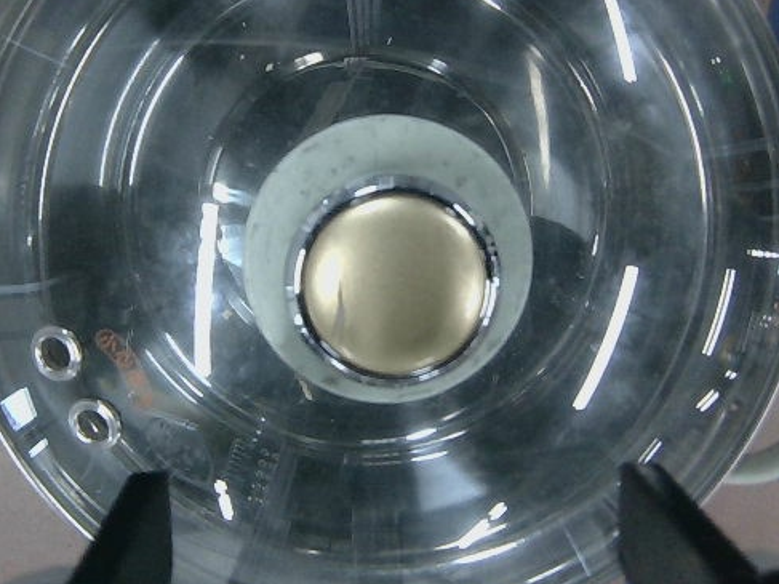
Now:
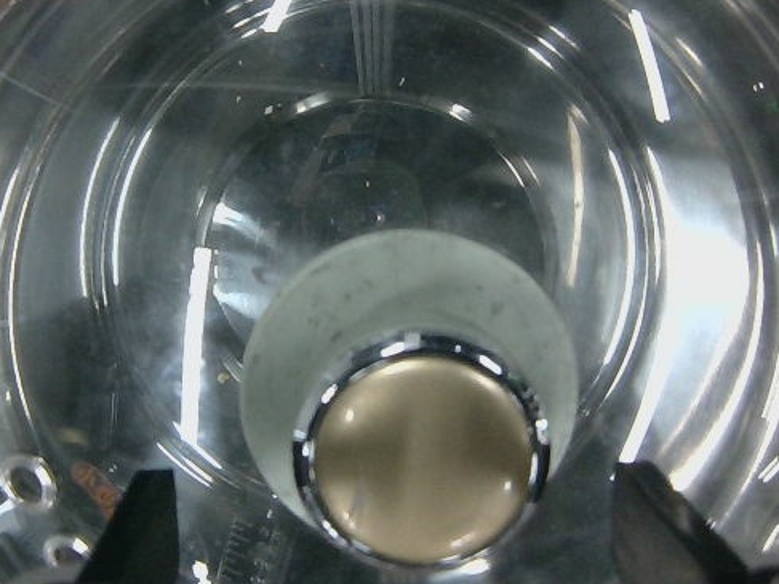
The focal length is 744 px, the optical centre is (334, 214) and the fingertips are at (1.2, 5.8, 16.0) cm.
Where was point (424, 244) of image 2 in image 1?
[398, 125]
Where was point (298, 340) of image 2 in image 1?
[292, 210]
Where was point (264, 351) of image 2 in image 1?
[263, 220]
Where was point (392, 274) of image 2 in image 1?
[371, 151]
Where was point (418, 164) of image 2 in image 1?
[404, 110]
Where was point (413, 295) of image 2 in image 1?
[388, 166]
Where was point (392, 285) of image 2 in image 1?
[371, 160]
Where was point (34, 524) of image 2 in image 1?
[61, 394]
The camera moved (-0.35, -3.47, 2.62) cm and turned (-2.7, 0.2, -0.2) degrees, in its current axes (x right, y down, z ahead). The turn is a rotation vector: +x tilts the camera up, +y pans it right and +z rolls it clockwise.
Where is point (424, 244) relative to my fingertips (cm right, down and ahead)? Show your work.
In image 1: (398, 125)
Lens distortion: small
With the camera's turn undone = (398, 125) rotated by (2.7, -0.2, 0.2) degrees = (396, 89)
Parallax in y = 89 − 244 = -155 px
Pixels from centre = 89 − 214 = -125 px
Depth = (focal length × move down − pixels from centre × move ahead) / parallax = (744 × (-3.47) − (-125) × 2.62) / (-155) = (-2581.68 − (-327.5)) / (-155) = -2254.18 / (-155) = 14.5 cm
Right of the camera = (x − centre x) × depth / focal length = (424 − 334) × 14.5 / 744 = 1.8 cm
Down from the camera = (y − centre y) × depth / focal length = (244 − 214) × 14.5 / 744 = 0.6 cm
From the fingertips = (right, down, depth) − fingertips = (1.8, 0.6, 14.5) − (1.2, 5.8, 16.0) = (0.6, -5.2, -1.5) cm
Between the fingers? no
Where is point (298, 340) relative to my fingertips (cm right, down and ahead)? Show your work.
In image 1: (292, 210)
Lens distortion: small
With the camera's turn undone = (292, 210) rotated by (2.7, -0.2, 0.2) degrees = (289, 175)
Parallax in y = 175 − 340 = -165 px
Pixels from centre = 175 − 214 = -39 px
Depth = (focal length × move down − pixels from centre × move ahead) / parallax = (744 × (-3.47) − (-39) × 2.62) / (-165) = (-2581.68 − (-102.18)) / (-165) = -2479.5 / (-165) = 15.0 cm
Right of the camera = (x − centre x) × depth / focal length = (298 − 334) × 15.0 / 744 = -0.7 cm
Down from the camera = (y − centre y) × depth / focal length = (340 − 214) × 15.0 / 744 = 2.5 cm
From the fingertips = (right, down, depth) − fingertips = (-0.7, 2.5, 15.0) − (1.2, 5.8, 16.0) = (-1.9, -3.3, -1.0) cm
Between the fingers? no
